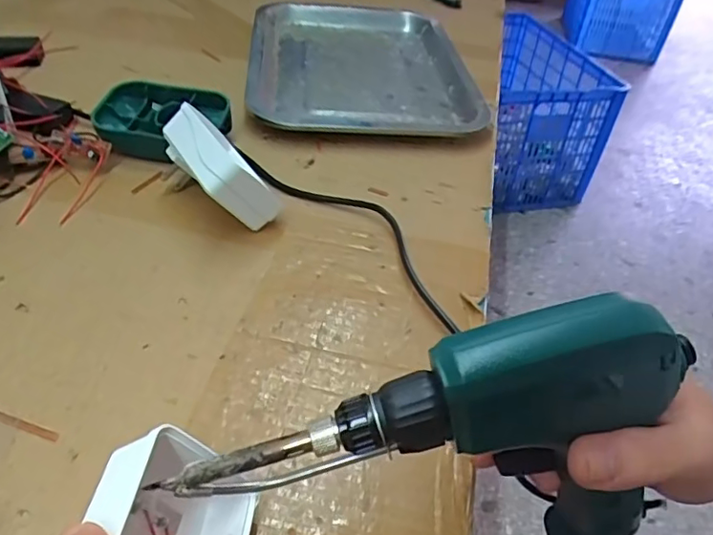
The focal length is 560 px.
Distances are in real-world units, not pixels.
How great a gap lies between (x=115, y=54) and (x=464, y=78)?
13.83 inches

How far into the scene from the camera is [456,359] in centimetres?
17.9

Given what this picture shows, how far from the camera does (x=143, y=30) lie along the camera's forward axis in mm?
630

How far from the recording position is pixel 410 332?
30.7 centimetres

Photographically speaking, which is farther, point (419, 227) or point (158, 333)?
point (419, 227)

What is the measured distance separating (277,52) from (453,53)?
185 millimetres

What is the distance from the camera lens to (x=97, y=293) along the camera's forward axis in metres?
0.317

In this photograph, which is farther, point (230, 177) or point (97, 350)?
point (230, 177)

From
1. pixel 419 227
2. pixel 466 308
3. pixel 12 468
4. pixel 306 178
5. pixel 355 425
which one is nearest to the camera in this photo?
pixel 355 425

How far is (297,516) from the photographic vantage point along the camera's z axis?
228 millimetres

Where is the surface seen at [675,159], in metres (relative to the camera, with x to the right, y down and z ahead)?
(1.404, -0.477, 2.431)

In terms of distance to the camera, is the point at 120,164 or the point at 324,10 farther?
the point at 324,10

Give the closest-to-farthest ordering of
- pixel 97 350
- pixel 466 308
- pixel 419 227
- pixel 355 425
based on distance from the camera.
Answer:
pixel 355 425 < pixel 97 350 < pixel 466 308 < pixel 419 227

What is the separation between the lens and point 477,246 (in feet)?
1.220

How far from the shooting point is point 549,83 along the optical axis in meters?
2.153

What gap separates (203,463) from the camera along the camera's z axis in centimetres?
19.0

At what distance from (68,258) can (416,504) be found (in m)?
0.244

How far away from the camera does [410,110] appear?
20.24 inches

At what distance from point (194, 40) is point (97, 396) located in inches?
18.17

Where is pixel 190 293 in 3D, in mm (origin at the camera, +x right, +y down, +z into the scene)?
(-94, 15, 322)

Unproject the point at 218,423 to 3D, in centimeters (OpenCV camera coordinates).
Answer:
(-6.3, 7.2, 25.9)

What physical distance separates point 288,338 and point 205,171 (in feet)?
0.372

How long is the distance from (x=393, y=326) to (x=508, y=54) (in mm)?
2341
